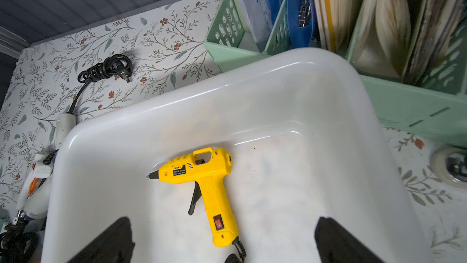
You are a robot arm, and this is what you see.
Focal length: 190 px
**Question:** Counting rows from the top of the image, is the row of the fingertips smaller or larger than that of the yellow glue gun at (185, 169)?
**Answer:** larger

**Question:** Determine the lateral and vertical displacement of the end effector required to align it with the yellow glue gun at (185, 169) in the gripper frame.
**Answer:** left by 6.0 cm, down by 8.9 cm

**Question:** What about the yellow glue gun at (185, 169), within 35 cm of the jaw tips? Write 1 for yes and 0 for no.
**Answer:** 1

